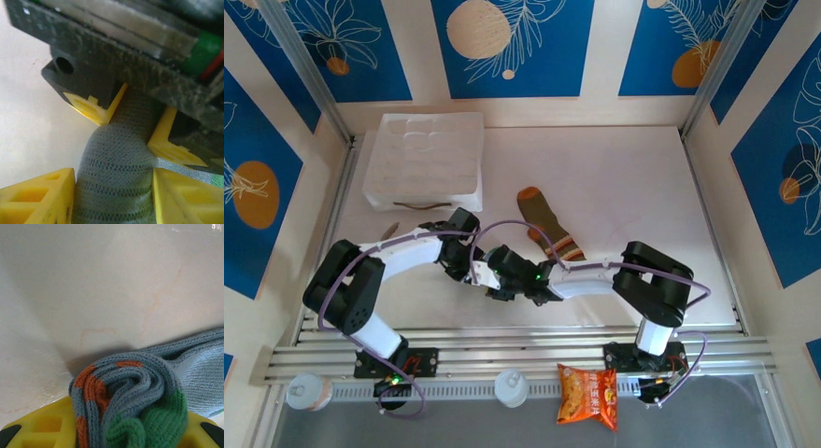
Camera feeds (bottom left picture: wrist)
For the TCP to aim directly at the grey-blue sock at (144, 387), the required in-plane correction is 0.5 inches to the right and 1.0 inches up.
